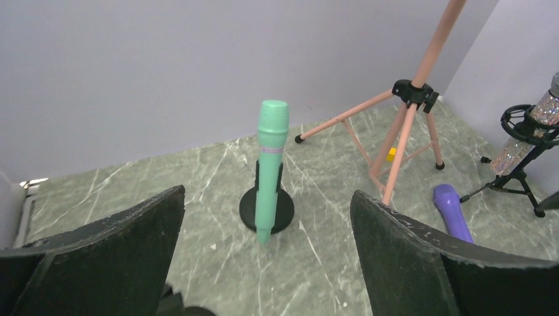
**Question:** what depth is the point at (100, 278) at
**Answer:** 79 mm

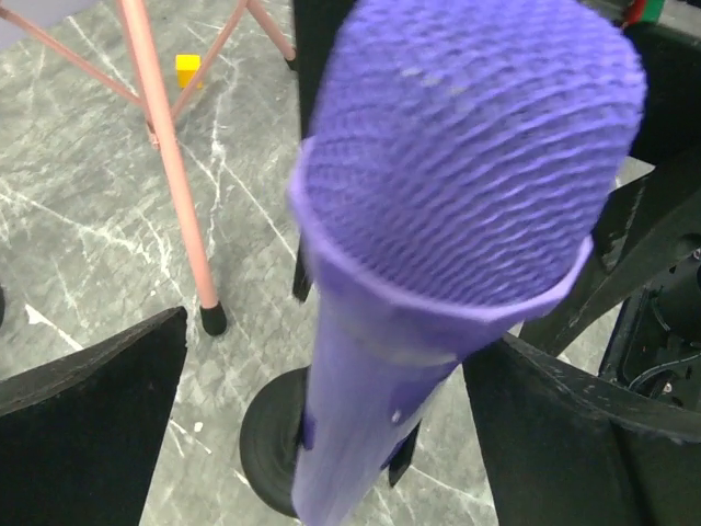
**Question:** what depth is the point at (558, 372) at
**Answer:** 97 mm

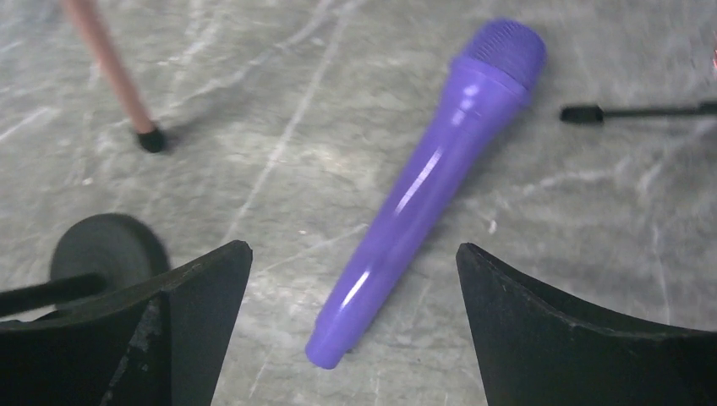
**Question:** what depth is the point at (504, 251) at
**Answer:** 232 mm

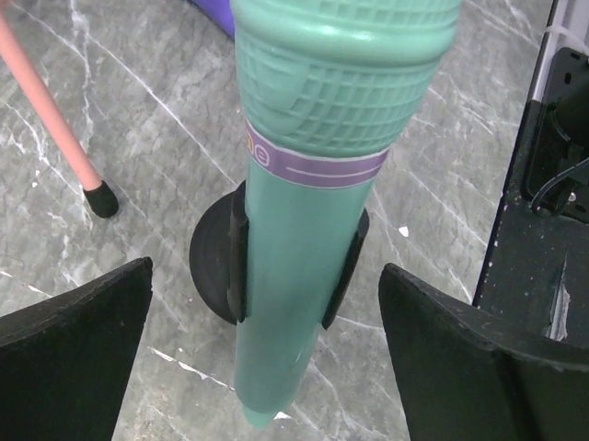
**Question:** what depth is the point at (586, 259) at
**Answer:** 353 mm

